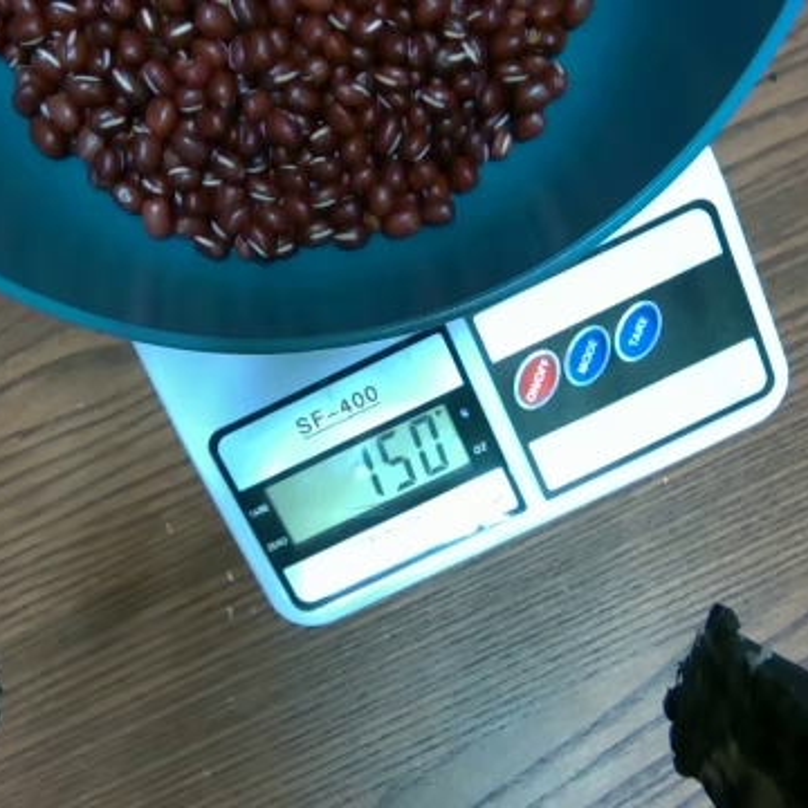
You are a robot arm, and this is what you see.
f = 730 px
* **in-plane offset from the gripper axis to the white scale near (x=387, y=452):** Right: 1.1 centimeters; down: 2.4 centimeters.
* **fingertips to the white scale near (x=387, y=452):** 10.2 centimeters.
